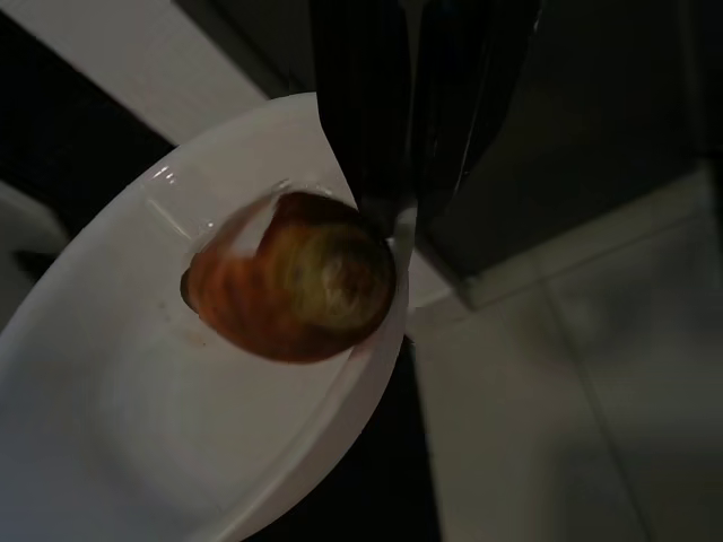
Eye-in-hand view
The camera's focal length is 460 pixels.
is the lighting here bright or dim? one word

Dim

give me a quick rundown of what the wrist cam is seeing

A glossy orange-brown item with a yellowish end sits in a white dish, with the black gripper fingers reaching in from the top next to it. Pale floor tiles and dark surfaces are visible in the background.

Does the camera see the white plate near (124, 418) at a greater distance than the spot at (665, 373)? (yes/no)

No.

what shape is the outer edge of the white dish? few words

curved, round or oval

